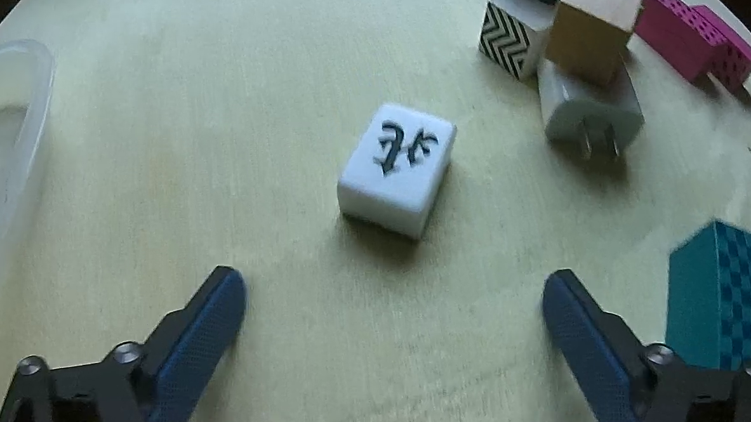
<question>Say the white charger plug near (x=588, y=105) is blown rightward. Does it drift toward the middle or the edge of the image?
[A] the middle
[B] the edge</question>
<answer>B</answer>
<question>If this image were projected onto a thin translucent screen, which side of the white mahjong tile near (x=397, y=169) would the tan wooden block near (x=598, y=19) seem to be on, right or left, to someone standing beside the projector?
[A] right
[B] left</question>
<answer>A</answer>
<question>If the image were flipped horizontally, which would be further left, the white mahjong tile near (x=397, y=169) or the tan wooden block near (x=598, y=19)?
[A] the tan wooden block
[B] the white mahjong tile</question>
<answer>A</answer>
